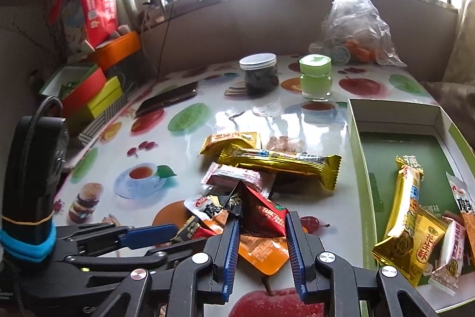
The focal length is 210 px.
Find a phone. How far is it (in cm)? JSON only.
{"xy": [167, 98], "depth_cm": 42.3}
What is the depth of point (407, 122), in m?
0.230
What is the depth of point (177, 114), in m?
0.371
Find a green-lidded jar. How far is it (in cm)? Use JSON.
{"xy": [315, 78], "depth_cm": 29.4}
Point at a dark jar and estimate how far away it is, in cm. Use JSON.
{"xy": [259, 73], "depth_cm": 34.7}
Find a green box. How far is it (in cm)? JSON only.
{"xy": [362, 170], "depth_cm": 16.6}
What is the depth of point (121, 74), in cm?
53.2
